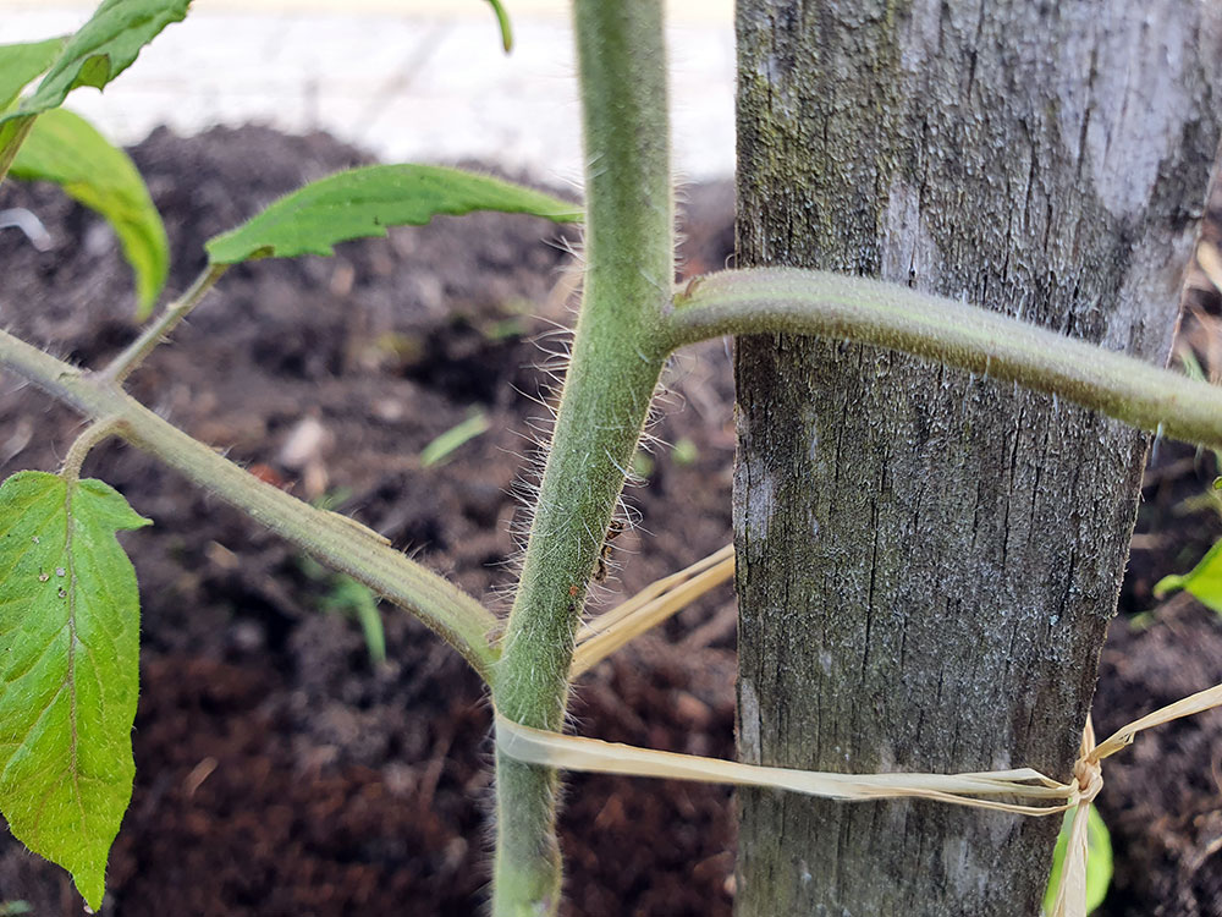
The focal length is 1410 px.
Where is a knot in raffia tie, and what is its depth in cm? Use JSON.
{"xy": [1086, 769], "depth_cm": 18.9}
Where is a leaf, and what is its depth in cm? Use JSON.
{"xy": [373, 209], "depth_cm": 18.0}
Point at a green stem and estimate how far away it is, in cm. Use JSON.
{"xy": [163, 325], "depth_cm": 17.7}
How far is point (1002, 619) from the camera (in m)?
0.176
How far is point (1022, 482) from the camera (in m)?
0.167
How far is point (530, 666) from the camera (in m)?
0.174
